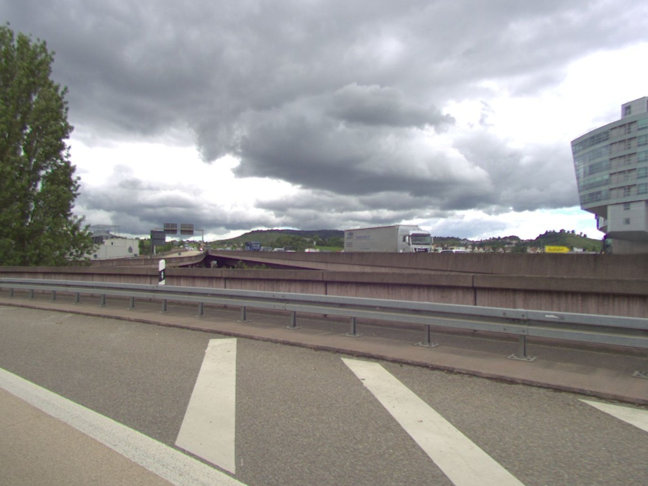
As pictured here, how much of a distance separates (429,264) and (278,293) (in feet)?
54.1

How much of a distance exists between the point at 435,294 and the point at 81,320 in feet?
25.4

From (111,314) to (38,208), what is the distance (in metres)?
25.0

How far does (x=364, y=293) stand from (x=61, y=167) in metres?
31.6

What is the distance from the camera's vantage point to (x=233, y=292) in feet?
34.6

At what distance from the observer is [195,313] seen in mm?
10177

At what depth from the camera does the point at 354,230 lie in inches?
2164

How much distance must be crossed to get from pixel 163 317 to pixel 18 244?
92.6ft

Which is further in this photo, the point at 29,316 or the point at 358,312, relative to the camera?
the point at 29,316

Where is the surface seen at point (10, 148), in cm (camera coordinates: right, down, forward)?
(-2071, -604, 2984)

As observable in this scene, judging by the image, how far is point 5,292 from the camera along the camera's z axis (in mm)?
16775

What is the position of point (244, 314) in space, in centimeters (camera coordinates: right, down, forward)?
(-179, 158, 1027)

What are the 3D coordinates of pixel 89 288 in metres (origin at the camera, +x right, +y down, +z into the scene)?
(-6.08, 1.16, 11.71)

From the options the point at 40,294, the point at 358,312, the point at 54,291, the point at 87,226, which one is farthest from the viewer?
the point at 87,226

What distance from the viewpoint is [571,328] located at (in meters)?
5.14

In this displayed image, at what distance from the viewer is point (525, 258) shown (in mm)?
18450

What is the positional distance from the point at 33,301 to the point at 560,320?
14604mm

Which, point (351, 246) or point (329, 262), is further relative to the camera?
point (351, 246)

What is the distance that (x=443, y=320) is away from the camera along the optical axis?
6.05 meters

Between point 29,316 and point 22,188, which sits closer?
point 29,316

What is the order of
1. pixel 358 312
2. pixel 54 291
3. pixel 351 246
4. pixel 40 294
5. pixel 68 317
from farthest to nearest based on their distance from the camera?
pixel 351 246 → pixel 40 294 → pixel 54 291 → pixel 68 317 → pixel 358 312

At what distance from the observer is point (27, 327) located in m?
9.45

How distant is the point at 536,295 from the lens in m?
6.60
